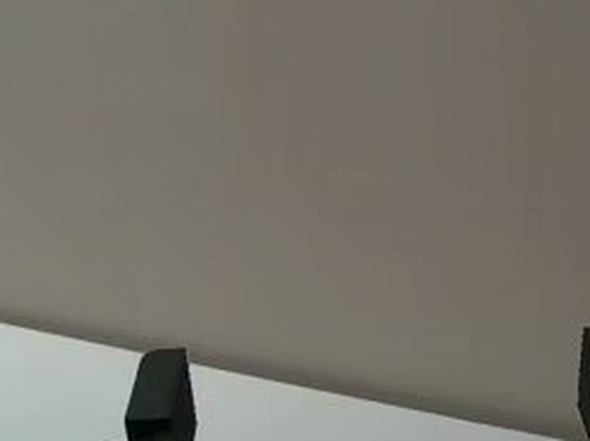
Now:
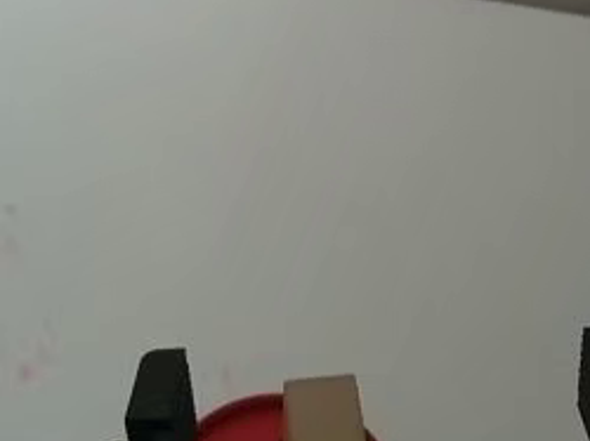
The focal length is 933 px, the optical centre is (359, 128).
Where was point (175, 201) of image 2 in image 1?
out of view
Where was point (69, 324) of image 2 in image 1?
out of view
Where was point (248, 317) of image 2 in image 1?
out of view
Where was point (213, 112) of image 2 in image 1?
out of view
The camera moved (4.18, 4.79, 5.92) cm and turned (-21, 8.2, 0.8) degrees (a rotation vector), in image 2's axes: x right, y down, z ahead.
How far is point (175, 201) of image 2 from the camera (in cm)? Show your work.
Same point in image 1: out of view, so can't triangulate
Depth by eye ≈ 32.8 cm
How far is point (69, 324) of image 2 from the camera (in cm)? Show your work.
Same point in image 1: out of view, so can't triangulate
Depth by eye ≈ 28.6 cm
